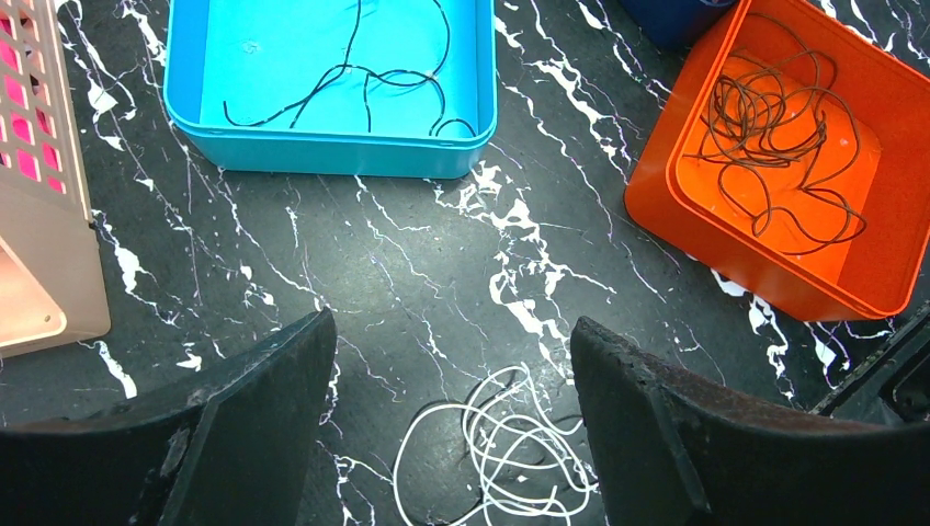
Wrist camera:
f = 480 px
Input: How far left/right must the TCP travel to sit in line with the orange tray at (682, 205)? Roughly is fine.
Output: Looks like 14 cm to the right.
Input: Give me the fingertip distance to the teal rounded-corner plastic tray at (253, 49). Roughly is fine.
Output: Roughly 27 cm.
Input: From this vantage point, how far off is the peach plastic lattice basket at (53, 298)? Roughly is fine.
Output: Its depth is about 23 cm.
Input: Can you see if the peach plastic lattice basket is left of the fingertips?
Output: yes
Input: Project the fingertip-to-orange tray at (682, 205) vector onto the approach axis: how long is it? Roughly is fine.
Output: Estimated 14 cm.
